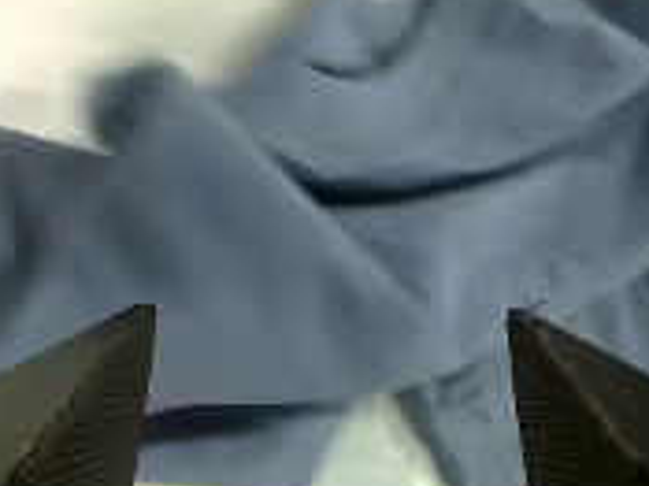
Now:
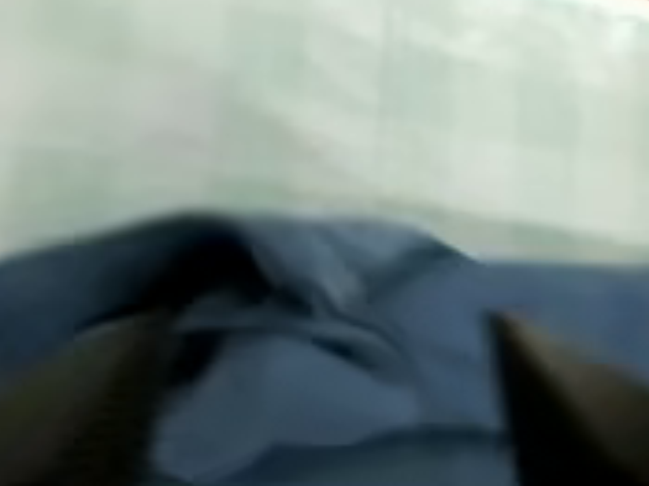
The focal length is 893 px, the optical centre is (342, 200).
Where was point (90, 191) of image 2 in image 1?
out of view
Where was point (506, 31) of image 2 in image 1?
out of view
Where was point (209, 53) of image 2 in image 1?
out of view
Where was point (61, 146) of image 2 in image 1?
out of view
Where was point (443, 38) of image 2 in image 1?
out of view
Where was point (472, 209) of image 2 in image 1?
out of view
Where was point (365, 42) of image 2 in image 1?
out of view
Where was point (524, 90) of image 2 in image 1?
out of view
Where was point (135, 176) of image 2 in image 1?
out of view
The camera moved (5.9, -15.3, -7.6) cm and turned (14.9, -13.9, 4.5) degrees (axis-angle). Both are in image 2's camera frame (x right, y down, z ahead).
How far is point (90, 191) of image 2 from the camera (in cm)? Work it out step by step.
In image 1: out of view, so can't triangulate
Estimated depth ≈ 35.1 cm
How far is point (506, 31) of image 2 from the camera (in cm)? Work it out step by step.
In image 1: out of view, so can't triangulate
Estimated depth ≈ 44.7 cm
